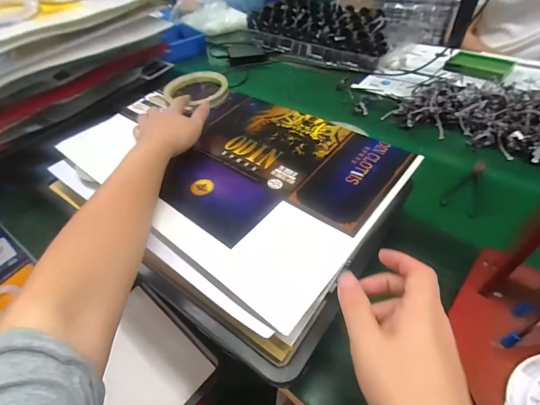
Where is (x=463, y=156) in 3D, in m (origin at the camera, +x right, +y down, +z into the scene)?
(0.390, -0.094, 0.674)

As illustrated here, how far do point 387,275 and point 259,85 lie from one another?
0.739 metres

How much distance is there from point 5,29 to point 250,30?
0.765m

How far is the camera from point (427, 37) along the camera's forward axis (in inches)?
90.39

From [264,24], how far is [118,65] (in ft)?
1.802

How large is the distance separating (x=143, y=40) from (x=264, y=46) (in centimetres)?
41.3

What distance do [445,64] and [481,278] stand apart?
0.678m

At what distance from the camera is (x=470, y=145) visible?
683 millimetres

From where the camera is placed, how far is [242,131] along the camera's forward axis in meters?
0.506

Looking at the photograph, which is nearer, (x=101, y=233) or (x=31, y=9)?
(x=101, y=233)

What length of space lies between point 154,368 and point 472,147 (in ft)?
2.607

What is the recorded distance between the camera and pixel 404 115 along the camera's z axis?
2.448 ft

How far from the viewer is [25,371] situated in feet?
0.584

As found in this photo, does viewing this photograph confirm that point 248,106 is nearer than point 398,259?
No

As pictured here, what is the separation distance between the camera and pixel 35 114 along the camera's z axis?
619mm

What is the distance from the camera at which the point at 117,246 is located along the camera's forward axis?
0.297 metres

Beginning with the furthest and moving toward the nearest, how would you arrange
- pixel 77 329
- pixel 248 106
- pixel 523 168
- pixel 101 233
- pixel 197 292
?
pixel 523 168, pixel 248 106, pixel 197 292, pixel 101 233, pixel 77 329

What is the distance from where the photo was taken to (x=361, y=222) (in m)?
0.370

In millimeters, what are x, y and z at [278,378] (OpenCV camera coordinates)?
(7, 177, 314)

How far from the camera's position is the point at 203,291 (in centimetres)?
33.8

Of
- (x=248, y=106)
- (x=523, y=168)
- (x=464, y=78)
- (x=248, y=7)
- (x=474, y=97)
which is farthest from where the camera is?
(x=248, y=7)

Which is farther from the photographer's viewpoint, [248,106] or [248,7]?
[248,7]

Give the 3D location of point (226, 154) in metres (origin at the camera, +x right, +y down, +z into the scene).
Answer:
(-0.068, -0.073, 0.467)
